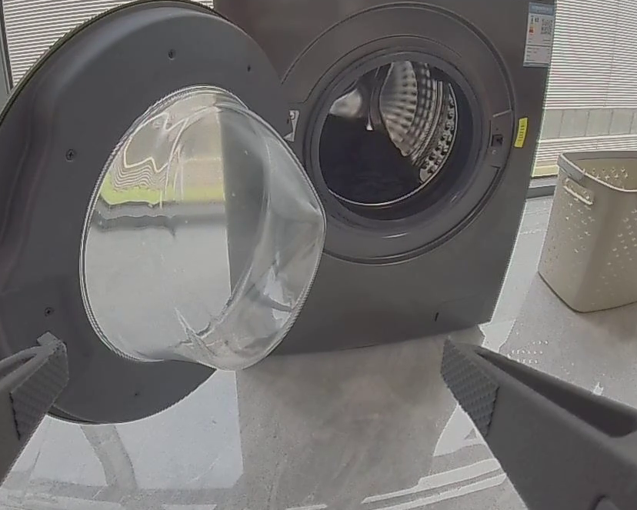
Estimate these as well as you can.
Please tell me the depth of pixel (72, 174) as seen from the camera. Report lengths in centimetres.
24 cm.
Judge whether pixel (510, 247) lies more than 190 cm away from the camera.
Nope.
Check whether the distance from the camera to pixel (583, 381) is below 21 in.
Nope.
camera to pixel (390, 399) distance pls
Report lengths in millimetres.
799 mm.
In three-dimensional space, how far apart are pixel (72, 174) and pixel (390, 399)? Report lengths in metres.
0.72 m.
